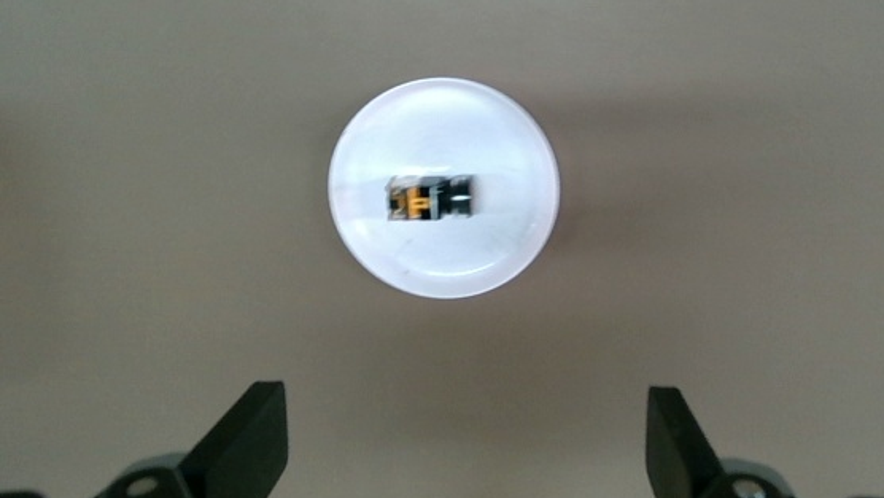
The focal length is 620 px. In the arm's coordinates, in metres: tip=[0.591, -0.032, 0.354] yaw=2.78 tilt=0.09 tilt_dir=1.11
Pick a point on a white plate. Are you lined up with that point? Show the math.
White plate: pixel (439, 126)
Going straight down, the gripper lands at: (499, 162)
Error right in the image ≈ -0.047 m
Error up in the image ≈ 0.030 m
Image right, in the arm's axes = (cos(yaw), sin(yaw)) = (cos(2.78), sin(2.78)) = (-0.935, 0.354)
Image up, in the arm's axes = (-sin(yaw), cos(yaw)) = (-0.354, -0.935)
Move = error right × image right + error up × image up = -0.047 × (-0.935, 0.354) + 0.030 × (-0.354, -0.935) = (0.033, -0.045) m
Target = tip + move = (0.591, -0.032) + (0.033, -0.045) = (0.624, -0.077) m
Distance to move = √(0.033² + (-0.045)²) = 0.056 m
Lined up (within 0.02 m)? 0.056 ≥ 0.02, so no
